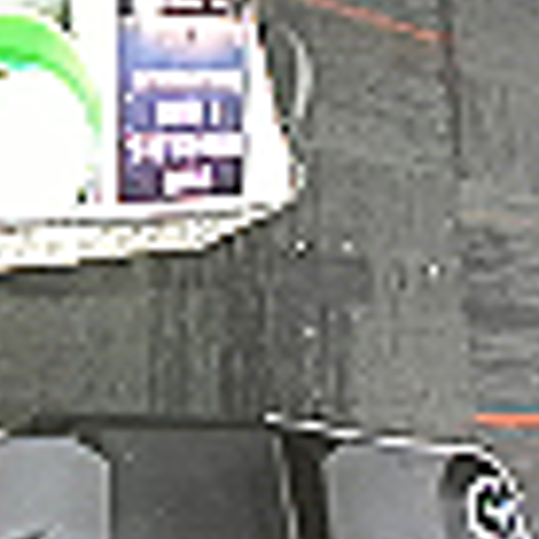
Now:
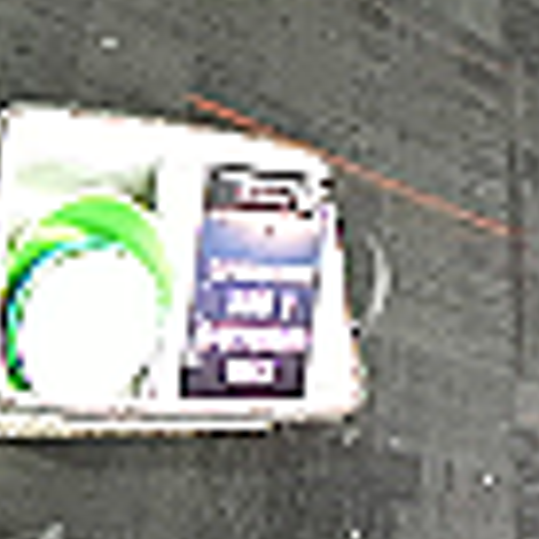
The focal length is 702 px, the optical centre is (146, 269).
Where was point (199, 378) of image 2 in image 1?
[136, 188]
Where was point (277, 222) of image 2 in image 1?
[197, 25]
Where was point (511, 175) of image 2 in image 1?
out of view
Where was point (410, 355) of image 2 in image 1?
[351, 165]
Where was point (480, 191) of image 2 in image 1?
out of view
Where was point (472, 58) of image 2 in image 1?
out of view
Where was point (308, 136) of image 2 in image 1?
out of view
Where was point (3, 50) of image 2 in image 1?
out of view
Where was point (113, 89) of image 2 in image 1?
out of view
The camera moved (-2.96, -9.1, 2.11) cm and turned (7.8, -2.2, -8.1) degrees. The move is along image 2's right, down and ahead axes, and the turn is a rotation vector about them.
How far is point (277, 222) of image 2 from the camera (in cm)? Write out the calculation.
In image 1: (197, 25)
Lens distortion: small
Without the rotation = (197, 25) rotated by (-7.8, 2.2, 8.1) degrees = (248, 138)
Disparity in y = 138 - 222 = -84 px
Pixels from centre = 138 - 269 = -131 px
Depth = (focal length · move down - pixels from centre · move ahead) / disparity = (702 · (-9.1) - (-131) · 2.11) / (-84) = (-6388.2 - (-276.41)) / (-84) = -6111.79 / (-84) = 72.8 cm
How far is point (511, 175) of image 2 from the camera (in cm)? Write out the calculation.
In image 1: out of view, so can't triangulate
Estimated depth ≈ 122.1 cm
